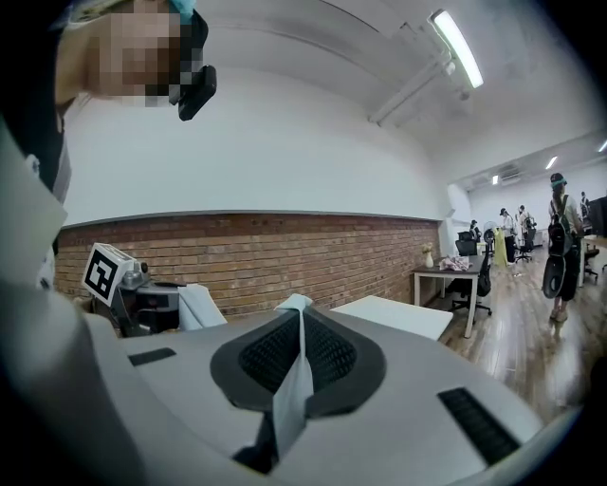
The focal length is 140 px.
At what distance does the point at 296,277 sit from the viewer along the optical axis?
1036 millimetres

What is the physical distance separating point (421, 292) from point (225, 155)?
2806 millimetres

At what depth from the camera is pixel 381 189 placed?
1.343 meters

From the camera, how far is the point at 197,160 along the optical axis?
2.339ft

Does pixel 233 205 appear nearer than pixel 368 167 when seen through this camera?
Yes

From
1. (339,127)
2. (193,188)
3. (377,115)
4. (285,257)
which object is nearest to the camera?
(193,188)

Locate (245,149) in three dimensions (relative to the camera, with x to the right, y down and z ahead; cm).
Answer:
(-40.4, -61.0, 84.2)

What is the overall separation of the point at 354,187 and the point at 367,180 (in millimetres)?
222

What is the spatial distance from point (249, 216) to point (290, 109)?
103.9cm

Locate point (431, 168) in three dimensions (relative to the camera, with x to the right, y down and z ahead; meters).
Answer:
(2.590, -1.450, 2.193)

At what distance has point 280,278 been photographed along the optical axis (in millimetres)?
988

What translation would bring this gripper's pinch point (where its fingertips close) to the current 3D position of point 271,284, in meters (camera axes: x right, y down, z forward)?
(-0.222, 0.261, 0.853)

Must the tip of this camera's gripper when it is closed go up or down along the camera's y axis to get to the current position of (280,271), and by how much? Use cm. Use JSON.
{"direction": "down", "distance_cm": 17.3}

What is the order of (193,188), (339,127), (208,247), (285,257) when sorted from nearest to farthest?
(193,188)
(208,247)
(285,257)
(339,127)

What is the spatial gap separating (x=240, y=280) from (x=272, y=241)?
0.344m

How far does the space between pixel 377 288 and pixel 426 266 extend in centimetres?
85.5

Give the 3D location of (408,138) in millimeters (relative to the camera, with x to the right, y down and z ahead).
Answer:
(1873, -1829, 1934)

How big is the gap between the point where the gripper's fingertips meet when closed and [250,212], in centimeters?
86.1

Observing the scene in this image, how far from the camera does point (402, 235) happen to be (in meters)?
1.629

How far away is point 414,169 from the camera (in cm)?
179.5

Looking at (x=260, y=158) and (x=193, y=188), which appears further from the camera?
(x=260, y=158)

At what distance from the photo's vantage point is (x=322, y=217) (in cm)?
118.3

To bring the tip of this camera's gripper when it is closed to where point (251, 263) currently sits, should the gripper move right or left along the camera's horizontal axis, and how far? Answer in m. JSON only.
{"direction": "left", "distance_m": 0.349}

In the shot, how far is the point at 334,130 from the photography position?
1.191 m

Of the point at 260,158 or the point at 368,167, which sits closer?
the point at 260,158

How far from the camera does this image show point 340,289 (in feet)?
3.837

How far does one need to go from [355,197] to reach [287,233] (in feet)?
2.134
